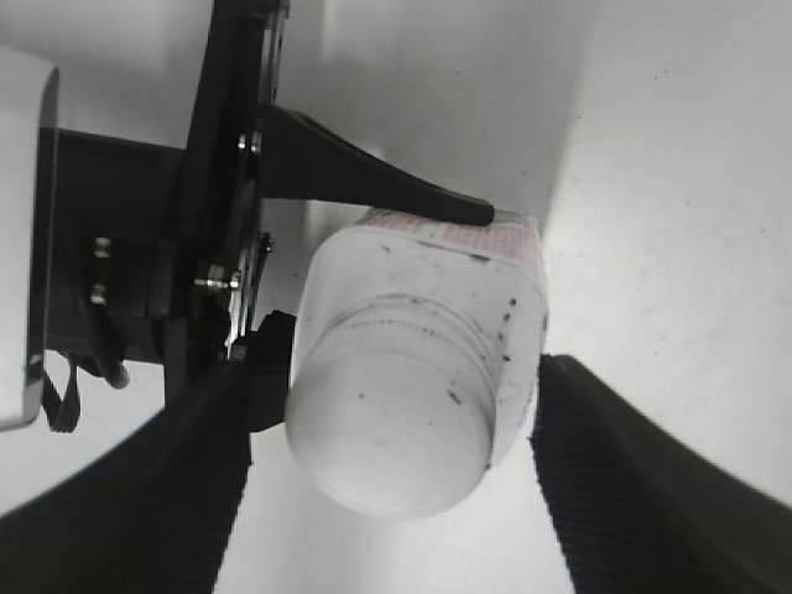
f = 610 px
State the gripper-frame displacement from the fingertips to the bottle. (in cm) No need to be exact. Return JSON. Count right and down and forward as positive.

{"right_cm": 1, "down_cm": -2, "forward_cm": 0}

